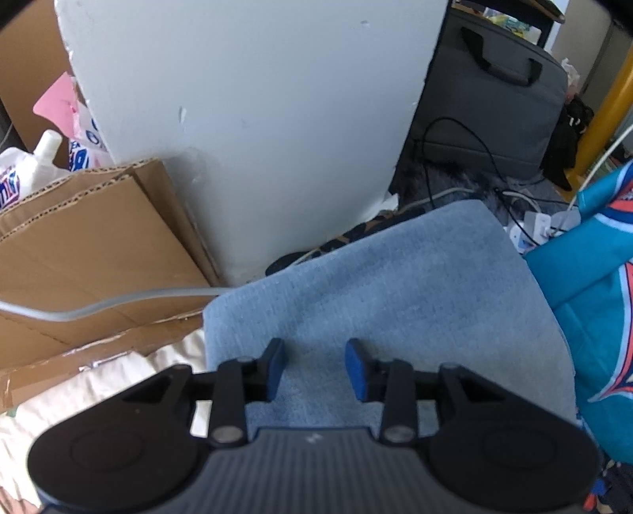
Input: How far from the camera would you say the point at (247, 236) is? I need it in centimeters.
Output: 22.7
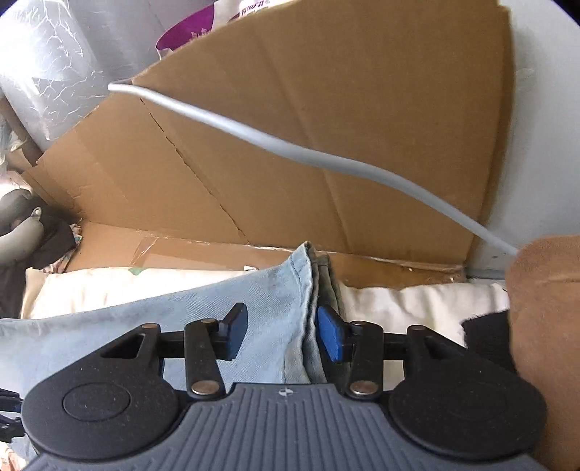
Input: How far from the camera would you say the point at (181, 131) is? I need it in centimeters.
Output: 18.0
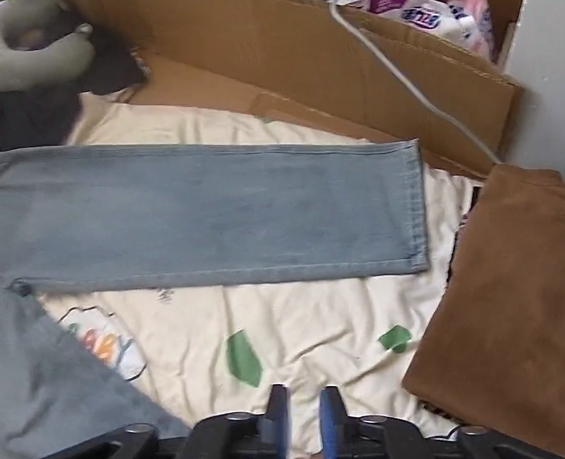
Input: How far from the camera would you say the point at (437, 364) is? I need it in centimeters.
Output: 51.2
